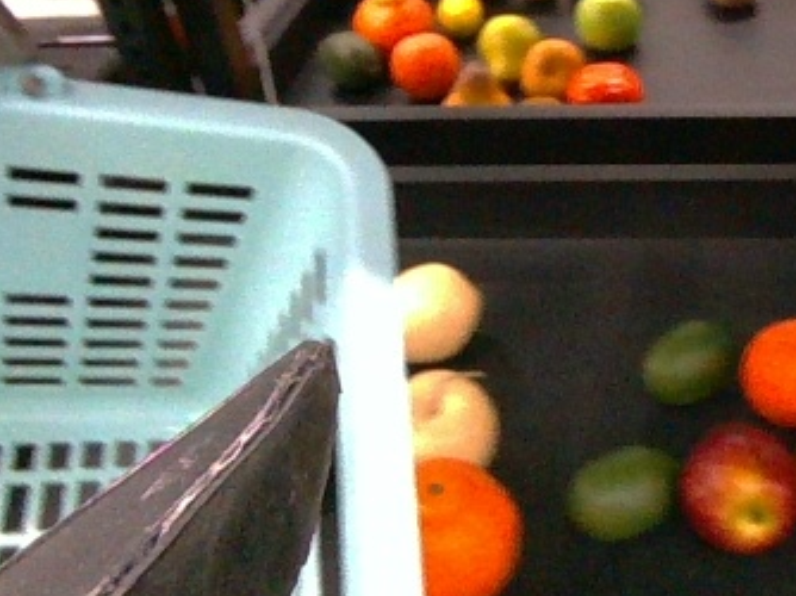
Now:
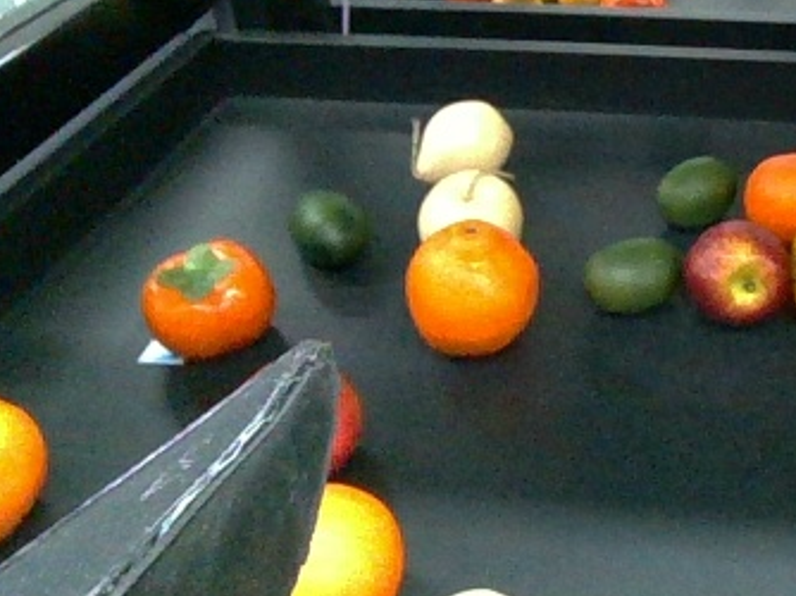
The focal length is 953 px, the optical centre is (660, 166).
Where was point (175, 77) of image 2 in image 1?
hidden
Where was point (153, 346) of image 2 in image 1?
out of view
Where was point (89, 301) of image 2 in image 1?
hidden
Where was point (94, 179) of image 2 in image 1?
out of view
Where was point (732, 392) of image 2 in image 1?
out of view
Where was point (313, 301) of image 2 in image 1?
hidden
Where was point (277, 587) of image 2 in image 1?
on the gripper
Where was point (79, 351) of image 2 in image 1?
out of view
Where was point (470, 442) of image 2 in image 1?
out of view
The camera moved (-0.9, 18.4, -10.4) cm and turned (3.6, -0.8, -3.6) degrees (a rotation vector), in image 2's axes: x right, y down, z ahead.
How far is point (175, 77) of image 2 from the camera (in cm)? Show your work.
In image 1: hidden, so can't triangulate
Estimated depth ~ 96.7 cm
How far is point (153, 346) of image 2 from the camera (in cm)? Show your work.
In image 1: out of view, so can't triangulate
Estimated depth ~ 71.9 cm
